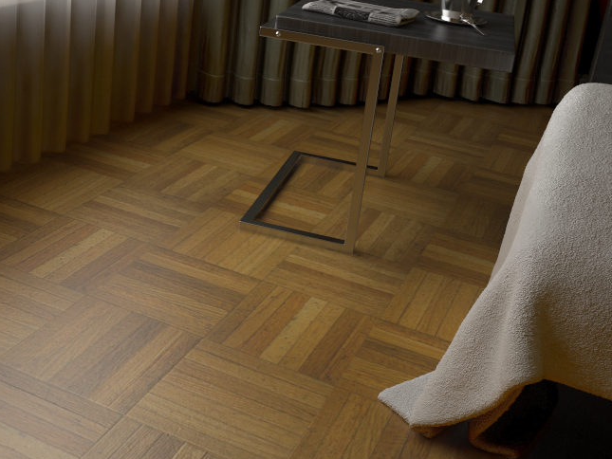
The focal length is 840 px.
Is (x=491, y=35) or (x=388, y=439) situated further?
(x=491, y=35)

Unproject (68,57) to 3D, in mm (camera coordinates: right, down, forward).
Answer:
(-612, -440, 2095)

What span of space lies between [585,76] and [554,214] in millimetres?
1267

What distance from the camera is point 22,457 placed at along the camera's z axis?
1.24 metres

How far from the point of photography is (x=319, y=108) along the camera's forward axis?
298 cm

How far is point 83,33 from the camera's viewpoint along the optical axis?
2.15 m

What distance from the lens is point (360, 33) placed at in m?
1.79

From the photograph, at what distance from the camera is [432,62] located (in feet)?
10.7

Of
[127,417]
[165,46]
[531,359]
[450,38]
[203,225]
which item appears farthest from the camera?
[165,46]

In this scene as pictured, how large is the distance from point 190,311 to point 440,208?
89 centimetres

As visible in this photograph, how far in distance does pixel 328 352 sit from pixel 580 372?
49 cm

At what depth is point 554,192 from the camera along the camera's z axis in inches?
52.5

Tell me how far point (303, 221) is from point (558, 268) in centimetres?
93

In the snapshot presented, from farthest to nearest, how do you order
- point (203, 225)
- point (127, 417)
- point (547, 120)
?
point (547, 120), point (203, 225), point (127, 417)

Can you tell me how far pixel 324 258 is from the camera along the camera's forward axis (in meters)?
1.93

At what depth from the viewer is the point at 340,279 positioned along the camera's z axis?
1855 millimetres

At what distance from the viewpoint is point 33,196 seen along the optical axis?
2021 mm

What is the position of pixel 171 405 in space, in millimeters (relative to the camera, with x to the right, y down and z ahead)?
(-219, 281, 1396)

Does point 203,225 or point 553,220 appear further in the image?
point 203,225

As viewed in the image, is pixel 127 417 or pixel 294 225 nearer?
pixel 127 417

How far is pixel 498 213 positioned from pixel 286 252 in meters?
0.68

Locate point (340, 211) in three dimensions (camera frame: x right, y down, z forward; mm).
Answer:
(87, -49, 2186)

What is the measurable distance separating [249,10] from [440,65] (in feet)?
2.85
